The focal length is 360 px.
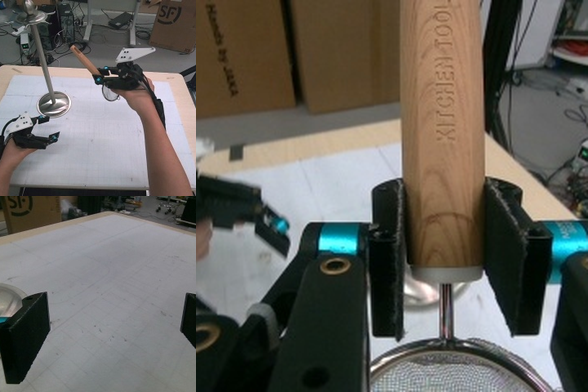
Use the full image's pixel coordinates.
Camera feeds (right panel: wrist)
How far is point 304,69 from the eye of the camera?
1.752 metres

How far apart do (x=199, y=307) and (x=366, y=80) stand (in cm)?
179.2

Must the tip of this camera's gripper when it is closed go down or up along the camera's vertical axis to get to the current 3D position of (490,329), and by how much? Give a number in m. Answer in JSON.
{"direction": "down", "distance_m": 0.132}

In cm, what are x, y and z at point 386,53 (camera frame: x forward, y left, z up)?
(186.4, 2.8, 75.1)

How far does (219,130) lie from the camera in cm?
179.8

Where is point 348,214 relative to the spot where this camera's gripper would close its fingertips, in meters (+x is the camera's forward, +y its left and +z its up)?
(0.371, 0.071, -0.019)

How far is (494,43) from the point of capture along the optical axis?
134.3 cm

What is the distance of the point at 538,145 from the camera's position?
185.8 cm

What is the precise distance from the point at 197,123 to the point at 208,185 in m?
1.773

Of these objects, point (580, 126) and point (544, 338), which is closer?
point (544, 338)

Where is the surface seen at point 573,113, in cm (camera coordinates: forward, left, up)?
(213.9, -112.7, 51.0)

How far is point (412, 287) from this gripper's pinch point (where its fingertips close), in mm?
300

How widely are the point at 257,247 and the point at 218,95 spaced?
5.329 ft

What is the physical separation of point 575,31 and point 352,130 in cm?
265.1

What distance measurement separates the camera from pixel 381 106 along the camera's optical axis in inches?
80.33

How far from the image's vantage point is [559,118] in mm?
2088

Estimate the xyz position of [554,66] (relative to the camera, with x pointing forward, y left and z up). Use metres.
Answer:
(2.652, -1.245, 0.994)

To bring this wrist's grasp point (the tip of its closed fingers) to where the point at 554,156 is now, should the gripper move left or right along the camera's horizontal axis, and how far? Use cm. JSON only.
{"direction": "right", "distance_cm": 82.6}

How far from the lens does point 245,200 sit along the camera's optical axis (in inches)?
12.63

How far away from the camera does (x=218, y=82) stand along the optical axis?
1.749 metres

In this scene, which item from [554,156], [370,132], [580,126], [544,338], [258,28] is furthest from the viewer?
[580,126]

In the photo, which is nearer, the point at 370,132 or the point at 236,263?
the point at 236,263

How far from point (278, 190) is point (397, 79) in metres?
1.621

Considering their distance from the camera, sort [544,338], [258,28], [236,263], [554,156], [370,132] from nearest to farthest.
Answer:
[544,338] < [236,263] < [370,132] < [258,28] < [554,156]

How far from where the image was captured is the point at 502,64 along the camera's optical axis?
140.3cm

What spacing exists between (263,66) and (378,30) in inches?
23.37

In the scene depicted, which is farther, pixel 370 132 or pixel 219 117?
pixel 219 117
